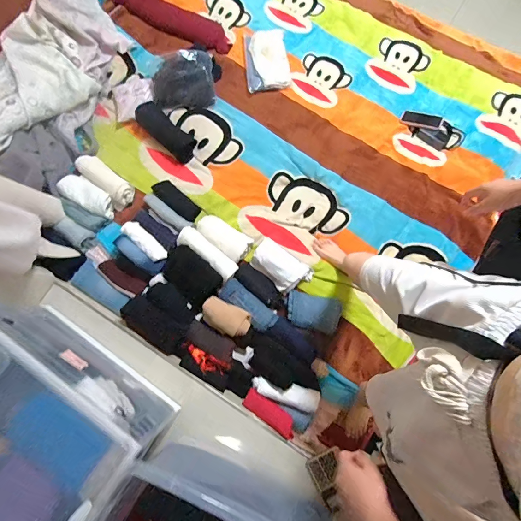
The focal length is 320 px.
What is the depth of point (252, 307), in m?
1.269
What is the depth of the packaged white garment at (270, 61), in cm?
152.8
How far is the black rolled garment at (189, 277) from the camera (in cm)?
131.9
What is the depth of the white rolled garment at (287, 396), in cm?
124.8
